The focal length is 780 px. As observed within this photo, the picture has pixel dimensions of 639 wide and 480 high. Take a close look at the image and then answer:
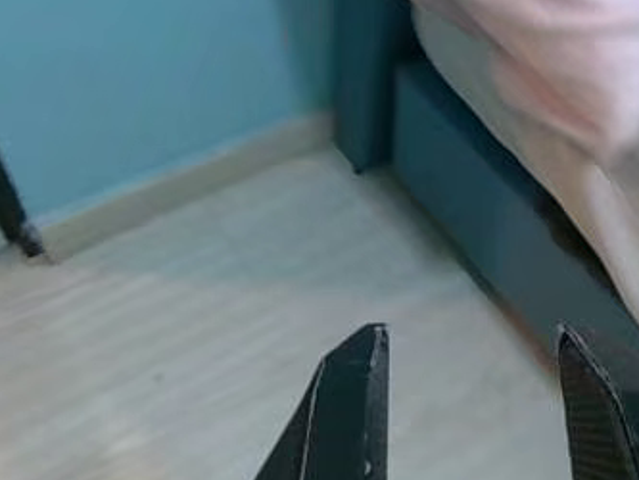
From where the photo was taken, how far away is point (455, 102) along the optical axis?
2.918 feet

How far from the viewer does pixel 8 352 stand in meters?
0.987

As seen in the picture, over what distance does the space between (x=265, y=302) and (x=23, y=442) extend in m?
0.318

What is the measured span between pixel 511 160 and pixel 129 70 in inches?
17.64

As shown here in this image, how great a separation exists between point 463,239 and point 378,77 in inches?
9.19

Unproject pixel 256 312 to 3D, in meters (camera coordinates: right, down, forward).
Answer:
(-0.078, 0.092, 1.014)

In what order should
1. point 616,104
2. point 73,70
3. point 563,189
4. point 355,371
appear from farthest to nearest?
point 73,70, point 563,189, point 616,104, point 355,371

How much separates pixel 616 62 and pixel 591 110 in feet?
0.134

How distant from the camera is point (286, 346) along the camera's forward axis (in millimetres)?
981

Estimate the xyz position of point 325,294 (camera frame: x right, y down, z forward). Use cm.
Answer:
(1.0, 7.1, 102.2)

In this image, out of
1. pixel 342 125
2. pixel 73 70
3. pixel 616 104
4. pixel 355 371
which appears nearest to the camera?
pixel 355 371

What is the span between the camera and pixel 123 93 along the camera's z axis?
948 mm

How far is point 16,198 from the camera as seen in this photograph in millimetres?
977

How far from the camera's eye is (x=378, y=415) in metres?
0.091

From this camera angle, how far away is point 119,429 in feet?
3.045

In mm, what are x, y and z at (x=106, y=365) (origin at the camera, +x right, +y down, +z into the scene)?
(-252, 151, 972)

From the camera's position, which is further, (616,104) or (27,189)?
(27,189)

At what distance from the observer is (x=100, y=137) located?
3.218 ft

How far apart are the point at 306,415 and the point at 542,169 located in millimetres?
704

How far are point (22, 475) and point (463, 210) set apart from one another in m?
0.591

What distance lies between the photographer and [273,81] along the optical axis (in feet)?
3.474

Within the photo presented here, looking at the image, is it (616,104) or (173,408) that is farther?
(173,408)

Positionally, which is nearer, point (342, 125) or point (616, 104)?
point (616, 104)
